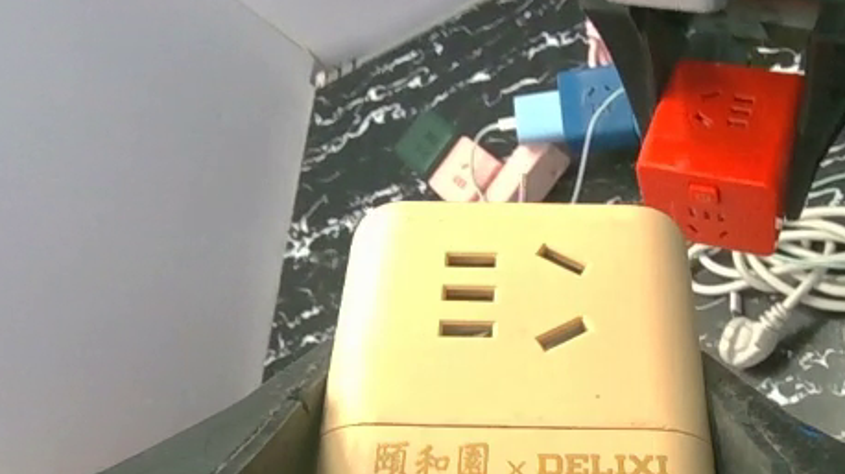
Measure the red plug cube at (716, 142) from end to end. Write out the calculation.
Real size ~ 7.7 cm
Endpoints: (699, 241), (731, 65)
Size in the image = sqrt((731 - 699)**2 + (241 - 65)**2) = 179 px
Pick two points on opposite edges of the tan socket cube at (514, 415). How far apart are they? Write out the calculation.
Real size ~ 5.2 cm
Endpoints: (323, 415), (705, 415)
Size in the image = 705 - 323 = 382 px
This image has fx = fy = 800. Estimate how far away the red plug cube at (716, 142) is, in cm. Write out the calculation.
Distance = focal length * real size / size in the image = 800 * 7.7 / 179 = 34.4 cm
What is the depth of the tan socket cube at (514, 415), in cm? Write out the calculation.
Distance = focal length * real size / size in the image = 800 * 5.2 / 382 = 10.9 cm
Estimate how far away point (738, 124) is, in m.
0.331
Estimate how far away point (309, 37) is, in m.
1.096
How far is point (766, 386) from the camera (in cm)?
55.6
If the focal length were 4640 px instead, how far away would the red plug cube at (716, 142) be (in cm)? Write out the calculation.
Distance = focal length * real size / size in the image = 4640 * 7.7 / 179 = 199.6 cm
